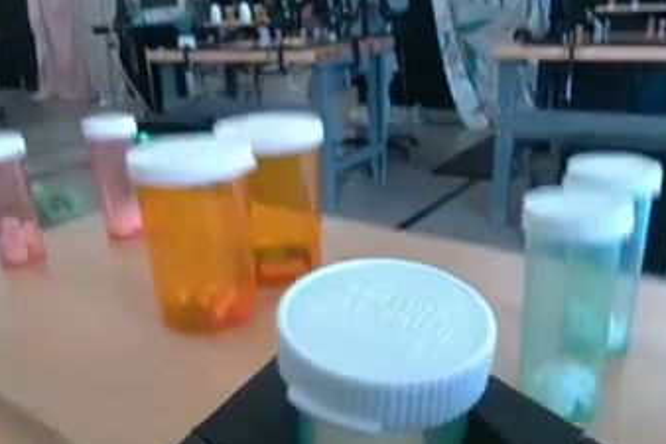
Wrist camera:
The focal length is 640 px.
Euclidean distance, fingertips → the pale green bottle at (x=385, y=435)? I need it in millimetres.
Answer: 28
